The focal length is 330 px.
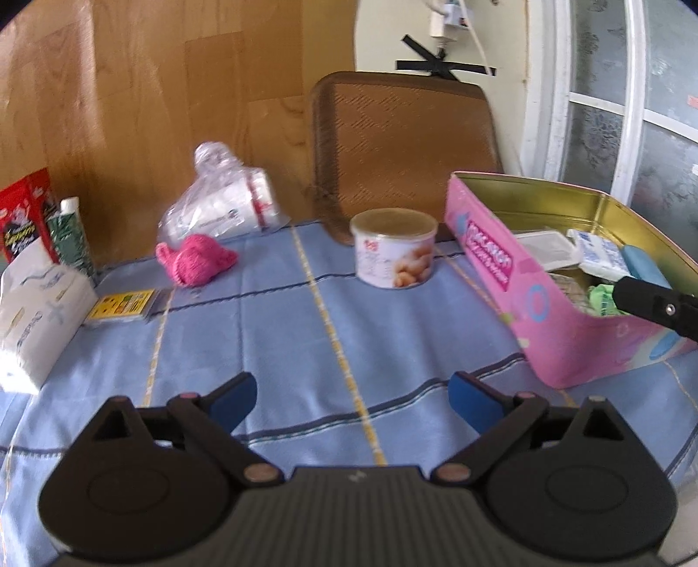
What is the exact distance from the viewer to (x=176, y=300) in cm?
30.4

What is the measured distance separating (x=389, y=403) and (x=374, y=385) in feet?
0.057

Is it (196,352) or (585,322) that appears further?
(196,352)

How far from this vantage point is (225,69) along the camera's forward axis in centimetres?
35.6

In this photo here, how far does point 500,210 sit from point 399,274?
24.4 cm

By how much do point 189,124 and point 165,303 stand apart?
281mm

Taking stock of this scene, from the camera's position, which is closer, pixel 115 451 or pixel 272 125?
pixel 115 451

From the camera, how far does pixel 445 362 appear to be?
0.762 feet

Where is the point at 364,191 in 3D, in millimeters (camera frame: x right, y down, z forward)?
(11, -171, 495)

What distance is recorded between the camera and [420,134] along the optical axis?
48.2 cm

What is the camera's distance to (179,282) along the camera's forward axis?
0.308 meters

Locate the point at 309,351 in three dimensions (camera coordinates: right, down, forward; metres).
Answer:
(-0.036, 0.039, 0.245)

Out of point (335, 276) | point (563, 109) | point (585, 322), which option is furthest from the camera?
point (563, 109)

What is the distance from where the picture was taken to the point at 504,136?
0.592 meters

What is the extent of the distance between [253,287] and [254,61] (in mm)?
344

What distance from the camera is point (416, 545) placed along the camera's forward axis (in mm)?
38

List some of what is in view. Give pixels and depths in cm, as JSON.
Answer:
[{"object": "worktop", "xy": [332, 332], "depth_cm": 26.2}]

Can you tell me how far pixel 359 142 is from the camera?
1.507 feet
